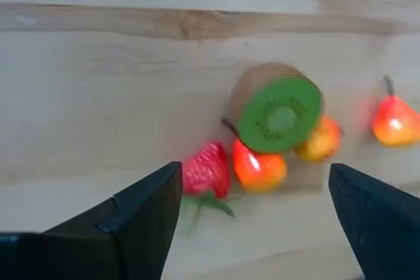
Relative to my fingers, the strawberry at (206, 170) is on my left.
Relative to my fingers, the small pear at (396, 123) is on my right.
